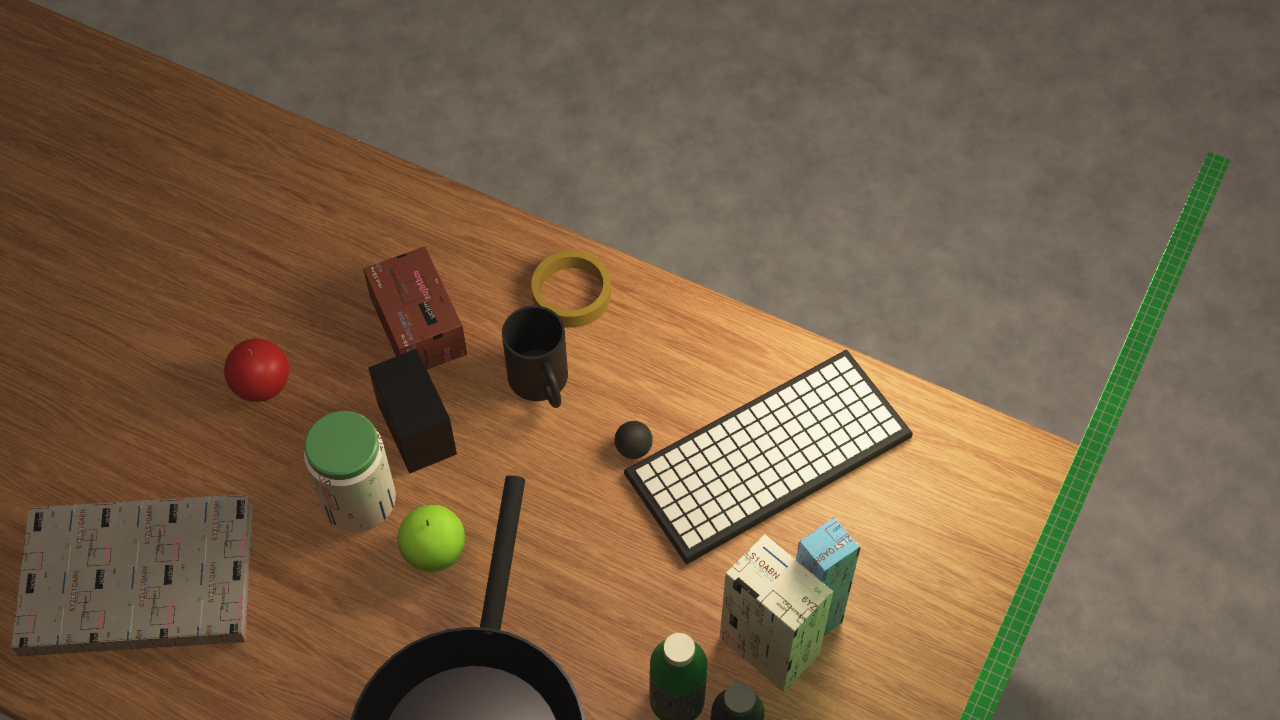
Input: Find the real distance, not the image one, between the bottle at pixel [678, 678] and pixel [17, 96]. (Unit: m) A rough figure will do.
Output: 1.2 meters.
Input: From the camera's point of view, is the mug at pixel [535, 340] or the bottle at pixel [678, 678] farther away?
Output: The mug.
Input: Which is further into the scene, pixel [1203, 499] or the jar at pixel [349, 471]?
Output: Pixel [1203, 499].
Input: Given 4 meters, is pixel [384, 289] nearer the camera than that?
Output: Yes.
Input: quick q: pixel [394, 359] under 0.82 meters from the cam?
Output: No.
